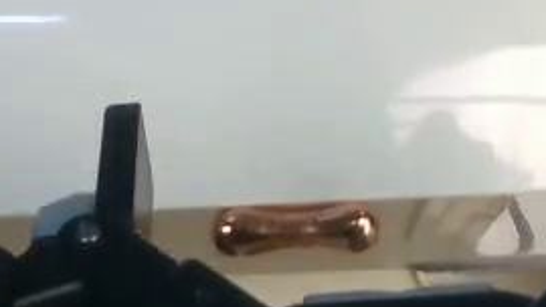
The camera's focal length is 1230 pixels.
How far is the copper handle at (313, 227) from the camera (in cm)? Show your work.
Actual size ≈ 4.2 cm
Endpoints: (213, 231), (376, 226)
Size in pixels = √((376 - 213)² + (231 - 226)²) = 163 px
Distance = focal length × actual size / size in pixels = 1230 × 4.2 / 163 = 31.7 cm
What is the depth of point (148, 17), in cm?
32.9
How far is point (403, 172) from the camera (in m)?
0.324
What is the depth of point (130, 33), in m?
0.328
